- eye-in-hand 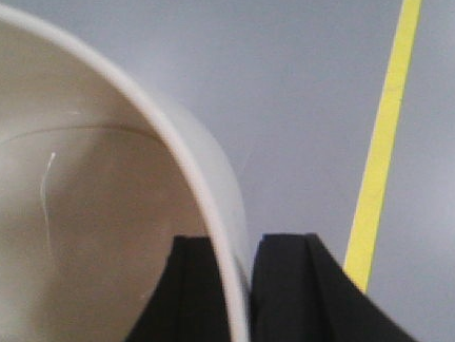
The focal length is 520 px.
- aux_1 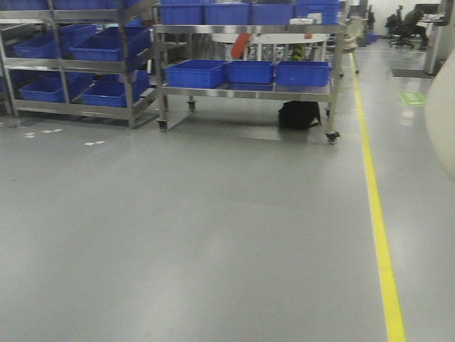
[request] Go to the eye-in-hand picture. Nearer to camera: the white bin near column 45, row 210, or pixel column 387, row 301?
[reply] The white bin near column 45, row 210
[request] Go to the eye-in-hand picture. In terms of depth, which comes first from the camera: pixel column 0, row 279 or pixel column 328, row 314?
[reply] Pixel column 328, row 314
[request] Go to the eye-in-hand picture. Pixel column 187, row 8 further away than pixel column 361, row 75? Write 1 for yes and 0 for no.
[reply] 1
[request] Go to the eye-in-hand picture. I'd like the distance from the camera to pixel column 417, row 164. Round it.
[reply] About 125 cm
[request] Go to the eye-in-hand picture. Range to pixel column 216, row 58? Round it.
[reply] About 152 cm
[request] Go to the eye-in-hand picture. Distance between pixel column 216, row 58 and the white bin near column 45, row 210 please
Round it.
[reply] About 138 cm
